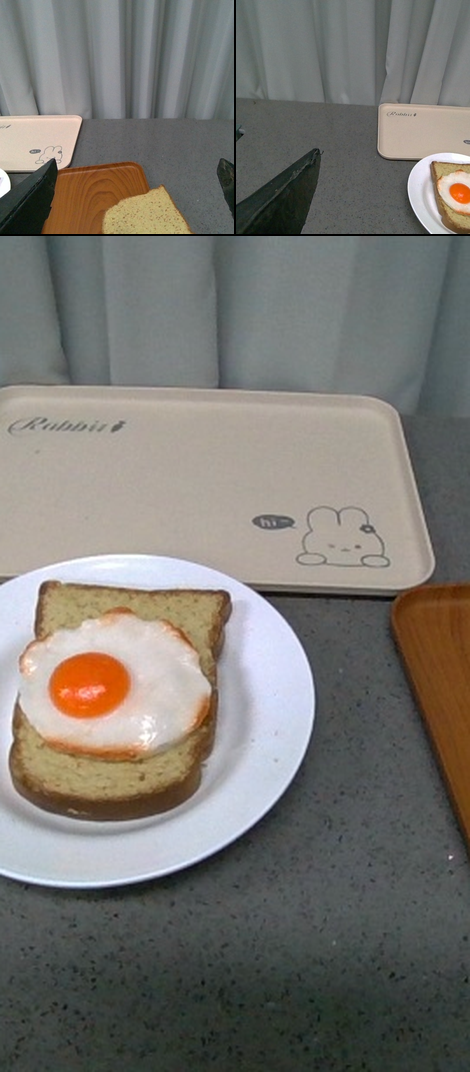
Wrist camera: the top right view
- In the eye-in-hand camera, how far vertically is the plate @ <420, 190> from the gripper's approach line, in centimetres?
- Down 24.6 cm
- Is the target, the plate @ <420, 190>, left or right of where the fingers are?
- Right
